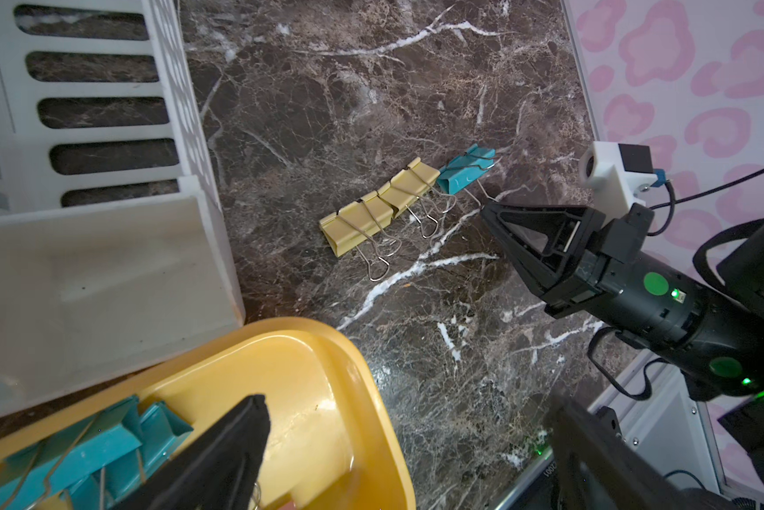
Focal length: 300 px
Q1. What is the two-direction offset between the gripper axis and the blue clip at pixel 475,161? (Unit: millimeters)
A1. 62 mm to the right, 27 mm up

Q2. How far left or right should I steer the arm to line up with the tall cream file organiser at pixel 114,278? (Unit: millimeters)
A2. 164 mm to the left

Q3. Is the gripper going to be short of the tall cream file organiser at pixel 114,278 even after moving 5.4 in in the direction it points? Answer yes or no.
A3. no

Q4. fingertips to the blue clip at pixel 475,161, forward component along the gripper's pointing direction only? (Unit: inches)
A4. approx. 8.3 in

